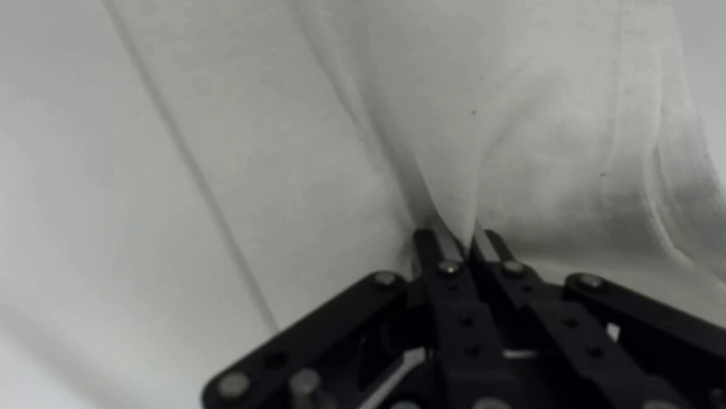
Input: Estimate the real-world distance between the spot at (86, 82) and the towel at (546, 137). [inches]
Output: About 6.4 in apart.
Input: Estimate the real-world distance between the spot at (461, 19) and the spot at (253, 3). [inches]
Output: About 2.8 in apart.
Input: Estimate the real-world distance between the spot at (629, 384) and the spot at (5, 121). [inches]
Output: About 8.1 in apart.
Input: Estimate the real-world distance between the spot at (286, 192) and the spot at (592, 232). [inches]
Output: About 4.4 in apart.
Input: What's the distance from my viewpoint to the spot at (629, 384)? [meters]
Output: That's 0.077 m.
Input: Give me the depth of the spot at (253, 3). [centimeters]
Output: It's 15.4 cm away.
